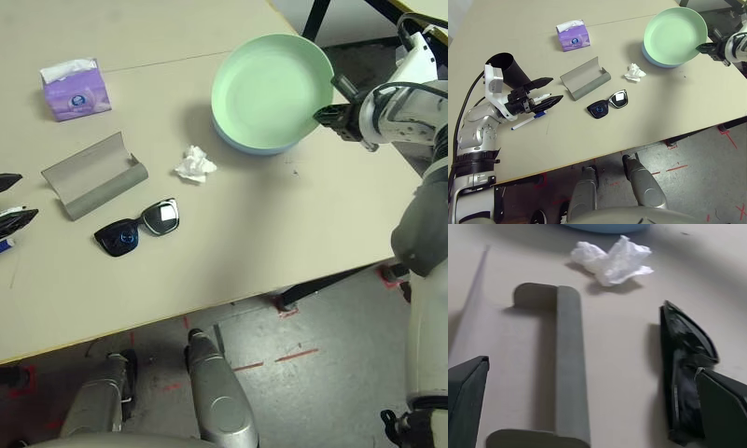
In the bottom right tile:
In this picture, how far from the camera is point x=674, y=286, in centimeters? Point x=674, y=286 sits about 40.7cm away.
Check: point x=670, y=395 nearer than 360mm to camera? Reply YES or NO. YES
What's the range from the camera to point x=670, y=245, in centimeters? Somewhere near 49.3cm.
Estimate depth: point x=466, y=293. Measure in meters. 0.320m from the camera.
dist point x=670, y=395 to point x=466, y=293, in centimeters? The distance is about 19.5cm.
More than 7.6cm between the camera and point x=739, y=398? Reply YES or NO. YES
